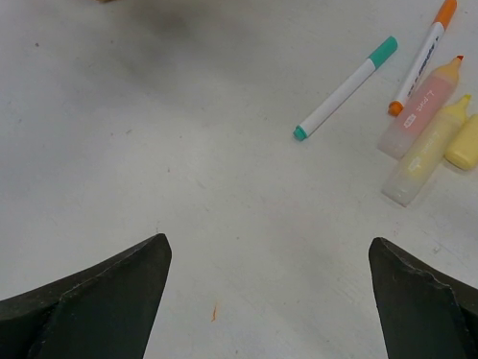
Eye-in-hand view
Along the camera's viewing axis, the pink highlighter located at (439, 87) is 12 in out.
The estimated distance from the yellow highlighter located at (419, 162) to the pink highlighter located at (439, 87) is 3 in.
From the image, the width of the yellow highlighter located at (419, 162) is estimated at 1 in.
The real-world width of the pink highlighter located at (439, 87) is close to 1 in.
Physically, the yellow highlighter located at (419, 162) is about 4 in in length.
